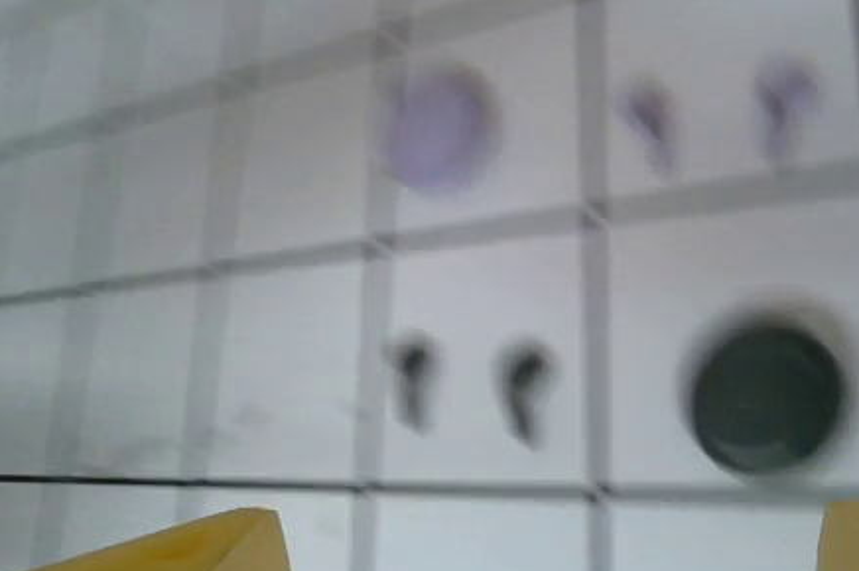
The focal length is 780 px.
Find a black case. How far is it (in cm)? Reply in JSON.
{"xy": [765, 394], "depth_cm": 23.1}
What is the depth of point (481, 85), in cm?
32.9
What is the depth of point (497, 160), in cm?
31.6
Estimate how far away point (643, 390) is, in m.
0.267
